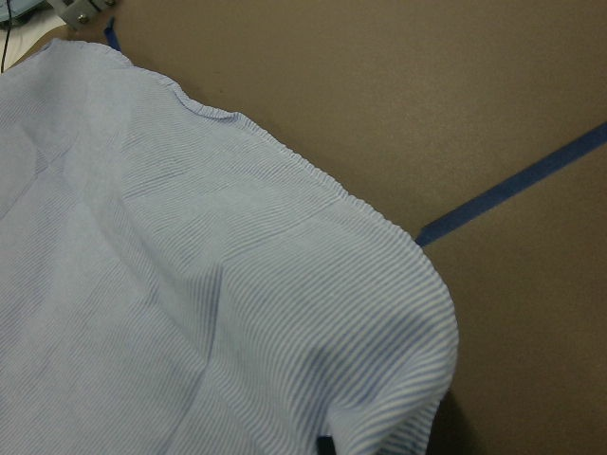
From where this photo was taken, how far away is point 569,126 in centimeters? 23.4 centimetres.
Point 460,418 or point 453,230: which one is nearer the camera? Point 460,418.
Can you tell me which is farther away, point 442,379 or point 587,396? Point 587,396.
